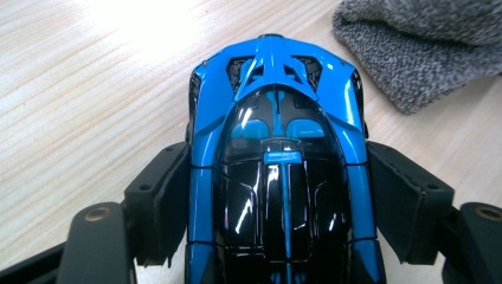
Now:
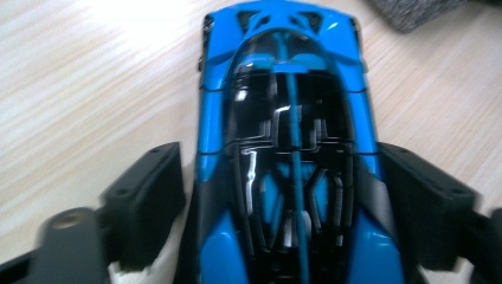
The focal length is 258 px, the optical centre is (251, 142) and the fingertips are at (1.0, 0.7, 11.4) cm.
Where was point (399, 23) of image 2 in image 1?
[401, 105]
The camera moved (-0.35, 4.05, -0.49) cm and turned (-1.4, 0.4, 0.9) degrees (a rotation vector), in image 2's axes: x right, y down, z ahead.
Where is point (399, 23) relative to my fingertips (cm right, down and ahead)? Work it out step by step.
Match in image 1: (401, 105)
Lens distortion: small
Without the rotation = (401, 105) rotated by (1.4, -0.4, -0.9) degrees = (399, 96)
Disparity in y = 96 − 23 = 73 px
Pixels from centre = 96 − 142 = -46 px
Depth = (focal length × move down − pixels from centre × move ahead) / disparity = (258 × 4.05 − (-46) × (-0.49)) / 73 = (1044.9 − 22.54) / 73 = 1022.36 / 73 = 14.0 cm
Right of the camera ≈ 8.1 cm
Down from the camera ≈ -6.6 cm
Offset = (right, down, depth) − fingertips = (8.1, -6.6, 14.0) − (1.0, 0.7, 11.4) = (7.1, -7.3, 2.6) cm
Between the fingers? no
